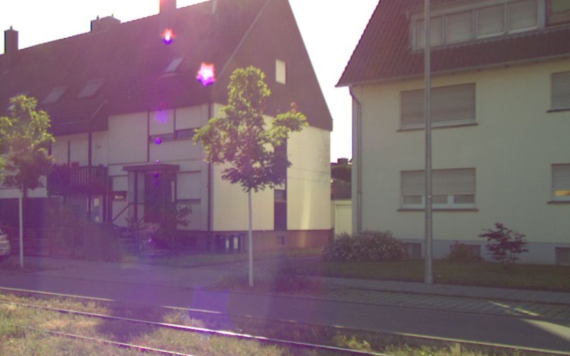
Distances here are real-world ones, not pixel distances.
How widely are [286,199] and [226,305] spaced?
21.3 meters

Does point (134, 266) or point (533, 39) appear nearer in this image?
point (134, 266)

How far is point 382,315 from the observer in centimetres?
1061

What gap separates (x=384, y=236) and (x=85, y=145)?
52.8ft

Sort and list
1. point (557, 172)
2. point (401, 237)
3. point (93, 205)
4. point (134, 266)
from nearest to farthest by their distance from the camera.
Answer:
point (134, 266)
point (557, 172)
point (401, 237)
point (93, 205)

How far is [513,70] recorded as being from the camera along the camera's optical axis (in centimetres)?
2197

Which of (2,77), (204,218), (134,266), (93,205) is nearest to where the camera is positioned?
(134,266)

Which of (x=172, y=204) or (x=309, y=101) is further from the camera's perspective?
(x=309, y=101)

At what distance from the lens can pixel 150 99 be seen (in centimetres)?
2847

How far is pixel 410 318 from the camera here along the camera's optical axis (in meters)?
10.5

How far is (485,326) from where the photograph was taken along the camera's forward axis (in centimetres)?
993

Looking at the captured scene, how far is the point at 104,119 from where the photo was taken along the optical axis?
1175 inches

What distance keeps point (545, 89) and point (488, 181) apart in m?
3.03

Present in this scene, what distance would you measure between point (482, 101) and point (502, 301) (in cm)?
1029

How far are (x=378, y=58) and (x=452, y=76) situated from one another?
8.43 ft

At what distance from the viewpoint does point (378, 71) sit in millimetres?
23400

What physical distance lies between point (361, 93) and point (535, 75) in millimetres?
5314

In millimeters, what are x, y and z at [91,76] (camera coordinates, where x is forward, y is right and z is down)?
(33026, -10012, -5202)

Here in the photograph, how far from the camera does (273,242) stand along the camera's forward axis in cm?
3138

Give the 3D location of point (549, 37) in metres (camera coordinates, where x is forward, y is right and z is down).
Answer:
(21.27, 7.44, -3.92)

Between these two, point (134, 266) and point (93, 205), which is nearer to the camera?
point (134, 266)

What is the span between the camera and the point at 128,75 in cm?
3113

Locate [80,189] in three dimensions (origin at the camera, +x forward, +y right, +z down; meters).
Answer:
(29.30, -9.42, 0.49)
